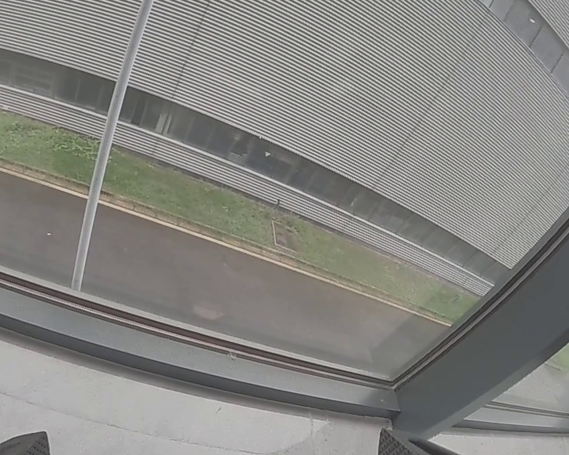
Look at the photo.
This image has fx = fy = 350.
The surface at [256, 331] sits 67 centimetres from the camera.
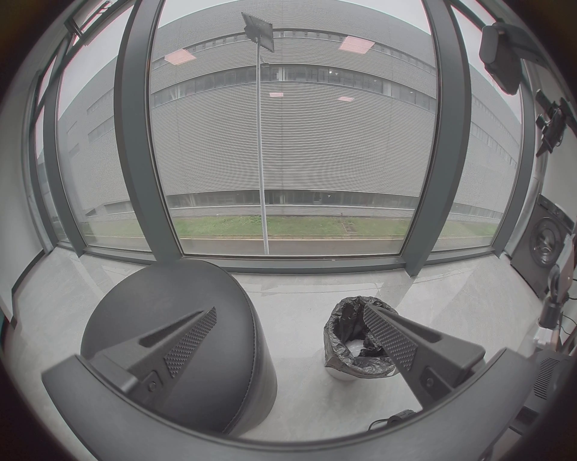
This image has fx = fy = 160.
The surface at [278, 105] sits 51 centimetres from the camera.
